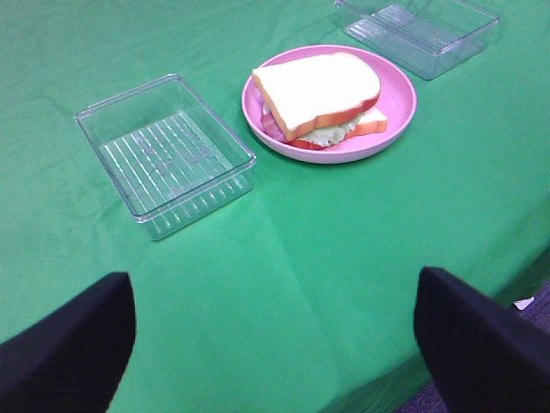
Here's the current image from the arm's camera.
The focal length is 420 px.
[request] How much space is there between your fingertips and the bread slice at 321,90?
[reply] The Euclidean distance from the gripper fingertips to the bread slice at 321,90 is 39.8 cm.
